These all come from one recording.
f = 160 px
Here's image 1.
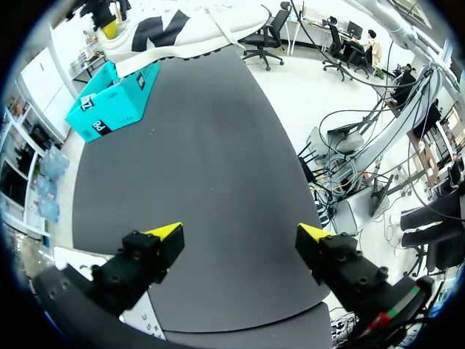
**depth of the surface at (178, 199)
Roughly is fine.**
311mm

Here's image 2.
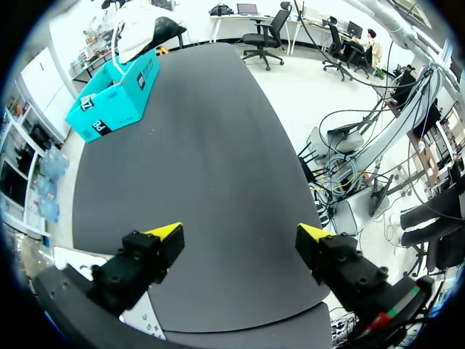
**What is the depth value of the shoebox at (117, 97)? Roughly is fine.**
303mm

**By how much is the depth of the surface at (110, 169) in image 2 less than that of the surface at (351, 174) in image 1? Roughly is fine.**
473mm

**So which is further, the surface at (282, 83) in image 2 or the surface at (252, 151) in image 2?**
the surface at (282, 83) in image 2

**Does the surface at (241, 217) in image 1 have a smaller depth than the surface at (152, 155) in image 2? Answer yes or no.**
yes

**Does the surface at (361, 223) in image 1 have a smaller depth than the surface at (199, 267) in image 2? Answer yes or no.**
no

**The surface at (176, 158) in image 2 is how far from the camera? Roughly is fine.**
351mm

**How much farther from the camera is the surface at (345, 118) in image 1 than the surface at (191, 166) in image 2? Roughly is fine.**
1119mm

